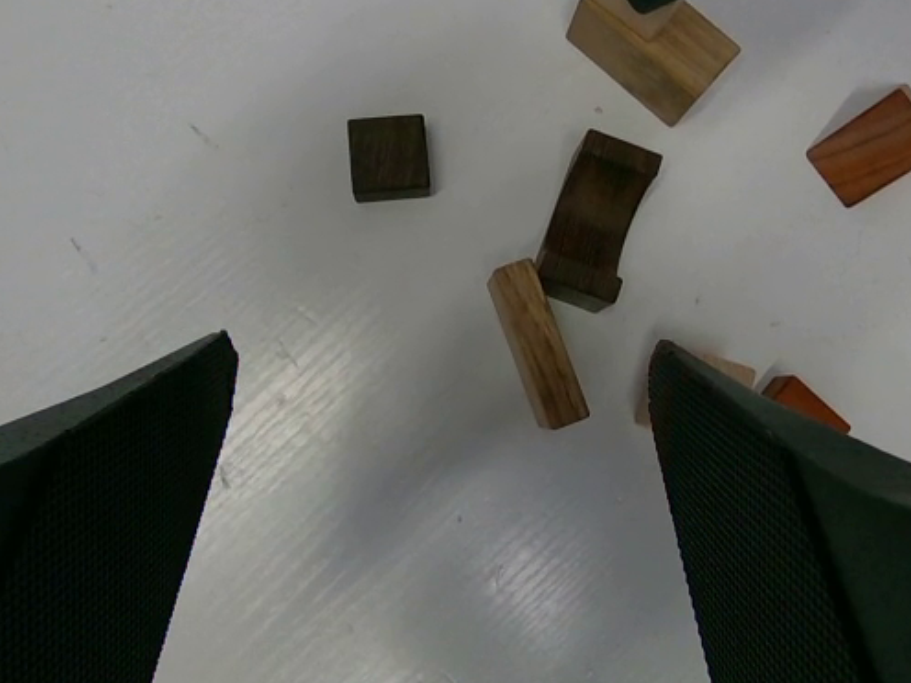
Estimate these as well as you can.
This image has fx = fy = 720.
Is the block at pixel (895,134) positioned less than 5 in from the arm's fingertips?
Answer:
No.
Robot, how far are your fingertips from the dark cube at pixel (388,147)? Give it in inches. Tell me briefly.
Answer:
Straight-line range from the fingertips to the dark cube at pixel (388,147): 5.6 in.
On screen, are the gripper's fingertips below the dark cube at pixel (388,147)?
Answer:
Yes.
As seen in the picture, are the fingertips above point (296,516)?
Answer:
Yes.
